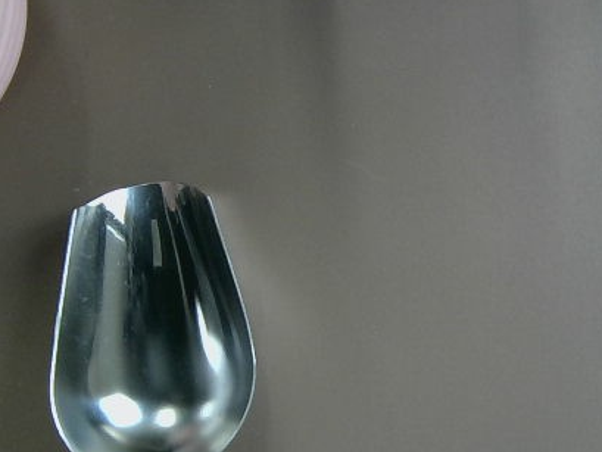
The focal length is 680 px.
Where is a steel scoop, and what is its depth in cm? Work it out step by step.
Location: (149, 336)
Opposite edges: (50, 376), (255, 376)
Apparent span = 255 − 50 = 205 px
True span ≈ 9.7 cm
Depth = focal length × true span / apparent span = 680 × 9.7 / 205 = 32.2 cm
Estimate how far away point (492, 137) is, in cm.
37.3
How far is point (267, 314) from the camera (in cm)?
36.6
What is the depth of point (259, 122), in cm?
36.7
